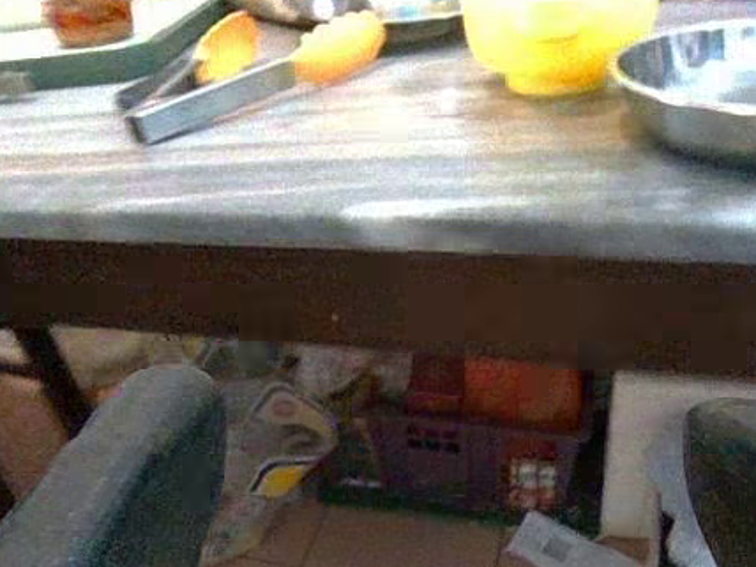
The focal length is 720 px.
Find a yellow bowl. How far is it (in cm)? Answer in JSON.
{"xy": [546, 23], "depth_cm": 35.9}
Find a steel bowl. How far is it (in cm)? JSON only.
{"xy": [735, 69], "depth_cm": 36.0}
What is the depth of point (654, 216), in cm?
26.4
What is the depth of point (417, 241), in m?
0.294
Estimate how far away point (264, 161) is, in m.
0.362
